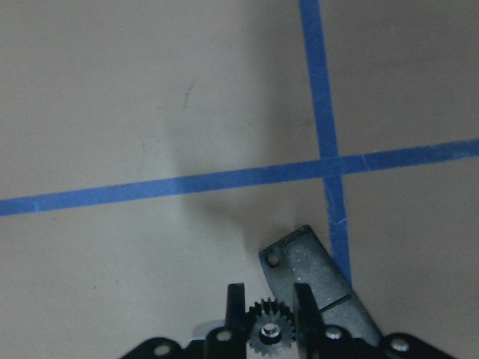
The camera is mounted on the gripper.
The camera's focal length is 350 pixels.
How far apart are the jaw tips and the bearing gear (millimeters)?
7 millimetres
